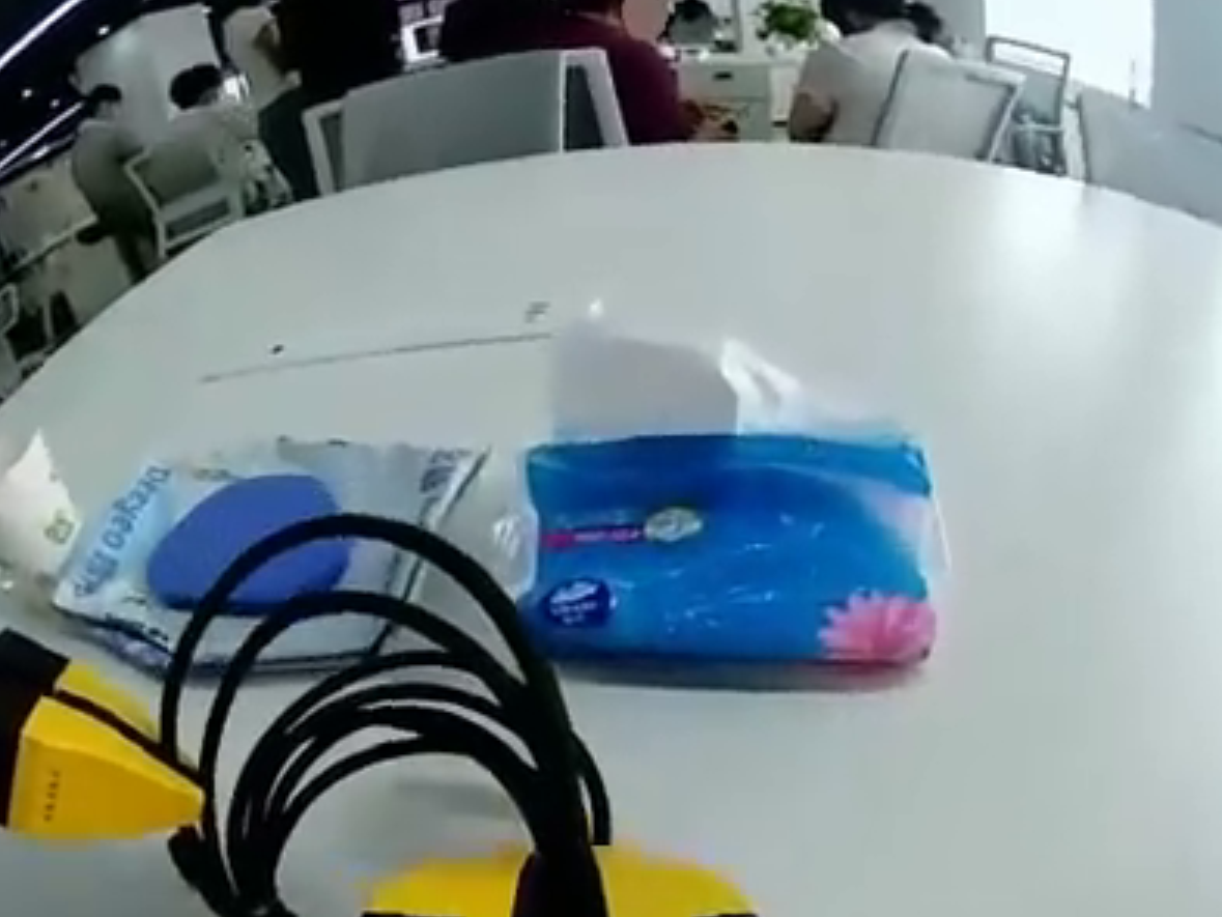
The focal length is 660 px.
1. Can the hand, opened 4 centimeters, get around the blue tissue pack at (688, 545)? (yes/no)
no
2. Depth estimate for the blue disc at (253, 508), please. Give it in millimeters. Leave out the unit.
287
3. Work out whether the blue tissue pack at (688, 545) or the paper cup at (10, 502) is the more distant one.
paper cup
